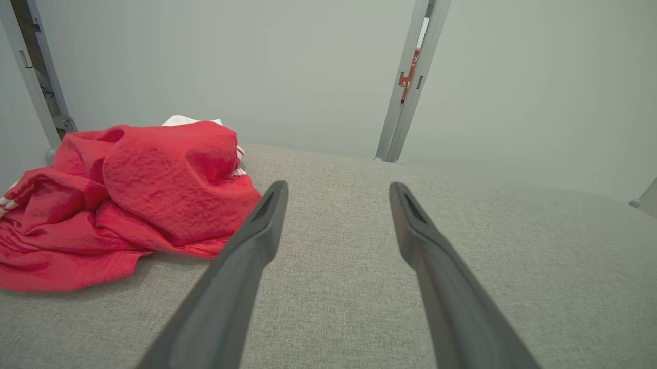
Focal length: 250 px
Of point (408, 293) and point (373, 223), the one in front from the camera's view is point (408, 293).
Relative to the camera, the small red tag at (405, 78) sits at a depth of 26.5 inches.
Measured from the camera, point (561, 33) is 23.9 inches away.
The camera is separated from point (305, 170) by 15.6 inches.
